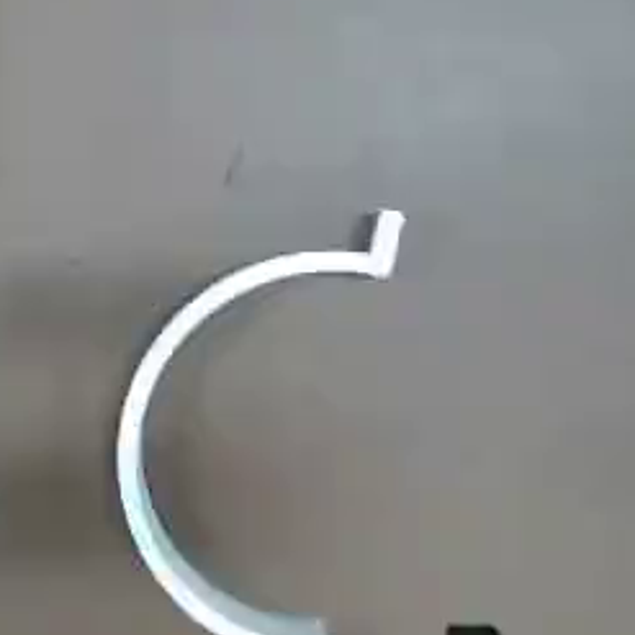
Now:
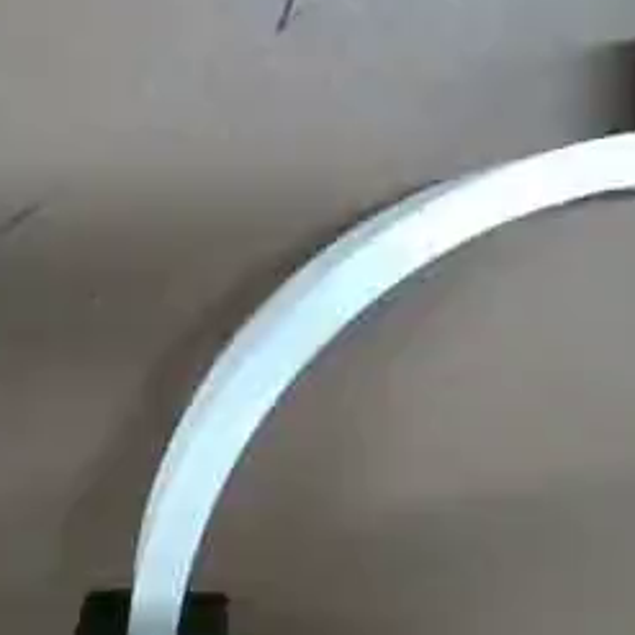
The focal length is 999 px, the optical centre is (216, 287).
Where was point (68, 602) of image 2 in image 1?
[99, 418]
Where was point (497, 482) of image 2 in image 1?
[293, 388]
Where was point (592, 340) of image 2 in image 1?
[340, 331]
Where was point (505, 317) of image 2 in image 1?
[304, 316]
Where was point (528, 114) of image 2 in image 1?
[322, 231]
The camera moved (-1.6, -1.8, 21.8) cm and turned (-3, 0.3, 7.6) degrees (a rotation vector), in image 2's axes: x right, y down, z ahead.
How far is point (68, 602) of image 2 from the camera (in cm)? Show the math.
In image 1: (99, 418)
Lens distortion: small
Without the rotation = (99, 418) rotated by (3, -0.3, -7.6) degrees = (109, 380)
Parallax in y = 380 - 602 = -222 px
Pixels from centre = 380 - 287 = 93 px
Depth = (focal length × move down - pixels from centre × move ahead) / parallax = (999 × (-1.8) - 93 × 21.8) / (-222) = (-1798.2 - 2027.4) / (-222) = -3825.6 / (-222) = 17.2 cm
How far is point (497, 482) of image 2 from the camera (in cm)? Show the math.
In image 1: (293, 388)
Lens distortion: small
Without the rotation = (293, 388) rotated by (3, -0.3, -7.6) degrees = (297, 325)
Parallax in x = 297 - 497 = -200 px
Pixels from centre = 297 - 216 = 81 px
Depth = (focal length × move right - pixels from centre × move ahead) / parallax = (999 × (-1.6) - 81 × 21.8) / (-200) = (-1598.4 - 1765.8) / (-200) = -3364.2 / (-200) = 16.8 cm
